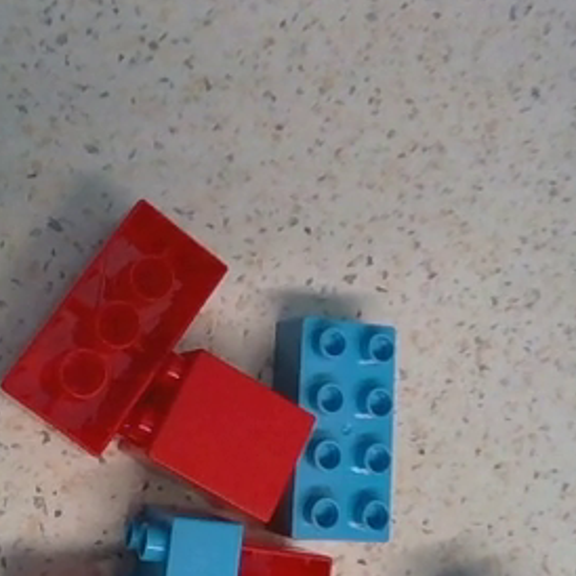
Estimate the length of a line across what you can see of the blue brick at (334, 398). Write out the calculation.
True size: about 6.2 cm
Edges: (334, 320), (334, 539)
Size in pixels = 539 - 320 = 219 px
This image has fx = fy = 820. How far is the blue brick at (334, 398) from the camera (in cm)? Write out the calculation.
Distance from the camera = focal length * true size / size in pixels = 820 * 6.2 / 219 = 23.2 cm
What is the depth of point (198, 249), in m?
0.23
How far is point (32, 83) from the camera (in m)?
0.24
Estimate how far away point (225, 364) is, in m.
0.22
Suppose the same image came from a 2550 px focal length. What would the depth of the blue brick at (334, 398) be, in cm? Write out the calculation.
Distance from the camera = focal length * true size / size in pixels = 2550 * 6.2 / 219 = 72.2 cm
